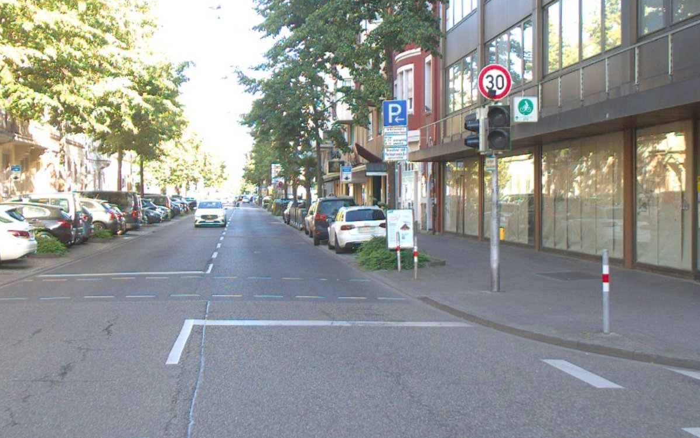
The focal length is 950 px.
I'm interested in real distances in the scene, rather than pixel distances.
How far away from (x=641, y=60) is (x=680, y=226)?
3.51m

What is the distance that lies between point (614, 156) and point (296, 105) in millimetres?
27394

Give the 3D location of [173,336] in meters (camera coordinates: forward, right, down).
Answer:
(11.06, -2.08, 1.31)

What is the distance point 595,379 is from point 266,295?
8.60 m

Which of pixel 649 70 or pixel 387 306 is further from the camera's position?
pixel 649 70

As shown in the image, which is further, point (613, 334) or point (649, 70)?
point (649, 70)

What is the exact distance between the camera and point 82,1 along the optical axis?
84.2ft

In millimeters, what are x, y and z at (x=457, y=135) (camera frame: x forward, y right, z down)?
(34847, 3942, -2911)

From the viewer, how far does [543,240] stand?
83.6 feet

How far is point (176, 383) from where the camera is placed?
8.13 metres

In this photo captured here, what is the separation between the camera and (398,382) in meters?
8.42

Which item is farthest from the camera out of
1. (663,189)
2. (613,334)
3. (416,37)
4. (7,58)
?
(7,58)

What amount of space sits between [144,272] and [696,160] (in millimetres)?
11982

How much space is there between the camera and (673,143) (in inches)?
697

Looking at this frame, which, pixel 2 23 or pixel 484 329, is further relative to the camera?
pixel 2 23

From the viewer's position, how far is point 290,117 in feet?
155

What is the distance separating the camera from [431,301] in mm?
15659

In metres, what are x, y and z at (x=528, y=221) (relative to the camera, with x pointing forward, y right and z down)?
(26.83, 5.00, 0.06)

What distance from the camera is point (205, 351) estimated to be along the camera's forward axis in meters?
9.92

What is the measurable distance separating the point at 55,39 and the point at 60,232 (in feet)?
18.1

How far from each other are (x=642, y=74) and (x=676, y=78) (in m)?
4.05

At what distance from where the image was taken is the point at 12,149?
4840 cm

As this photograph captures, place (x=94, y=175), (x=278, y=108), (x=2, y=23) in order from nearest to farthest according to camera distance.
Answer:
(x=2, y=23)
(x=278, y=108)
(x=94, y=175)
